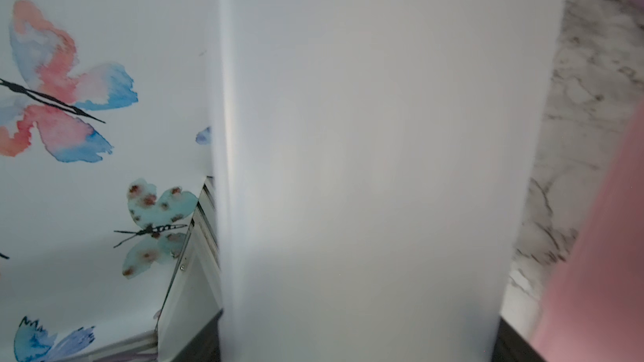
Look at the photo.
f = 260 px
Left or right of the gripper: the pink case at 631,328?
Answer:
right
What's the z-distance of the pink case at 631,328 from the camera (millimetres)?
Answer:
~124 mm
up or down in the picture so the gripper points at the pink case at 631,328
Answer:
down
